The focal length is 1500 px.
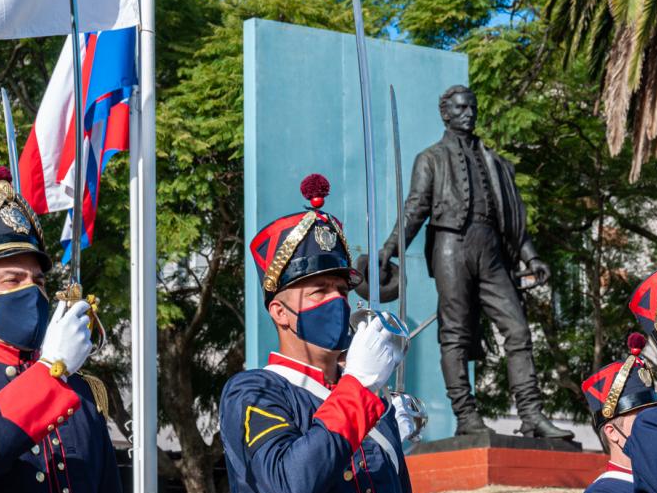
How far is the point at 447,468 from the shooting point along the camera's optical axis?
1105 cm

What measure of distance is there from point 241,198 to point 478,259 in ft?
31.7

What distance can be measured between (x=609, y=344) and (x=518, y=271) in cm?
1108

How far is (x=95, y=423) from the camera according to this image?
447 centimetres

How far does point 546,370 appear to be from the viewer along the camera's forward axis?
22.7 metres

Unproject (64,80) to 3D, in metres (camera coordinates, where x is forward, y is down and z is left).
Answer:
(9.73, -1.08, 1.71)

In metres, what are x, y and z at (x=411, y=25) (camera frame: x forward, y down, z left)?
(21.28, -3.14, -1.18)

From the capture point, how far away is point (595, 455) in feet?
36.6

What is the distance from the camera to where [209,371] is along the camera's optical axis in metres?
23.3

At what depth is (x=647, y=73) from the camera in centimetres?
1704

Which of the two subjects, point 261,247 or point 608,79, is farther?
point 608,79

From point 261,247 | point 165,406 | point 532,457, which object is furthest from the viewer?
point 165,406

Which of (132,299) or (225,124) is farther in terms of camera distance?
(225,124)

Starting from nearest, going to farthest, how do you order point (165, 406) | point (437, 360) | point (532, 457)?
point (532, 457) < point (437, 360) < point (165, 406)

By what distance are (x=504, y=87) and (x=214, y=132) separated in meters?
4.10

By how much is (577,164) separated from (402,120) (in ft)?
24.9

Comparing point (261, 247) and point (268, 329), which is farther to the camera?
point (268, 329)

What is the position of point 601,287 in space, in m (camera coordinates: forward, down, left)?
(23.46, 0.64, -4.28)

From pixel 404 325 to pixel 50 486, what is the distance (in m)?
1.08

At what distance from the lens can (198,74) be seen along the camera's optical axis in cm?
1962

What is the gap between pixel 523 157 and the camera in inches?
837

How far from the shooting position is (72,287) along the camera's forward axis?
401 cm

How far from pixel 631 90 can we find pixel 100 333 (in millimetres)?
13112
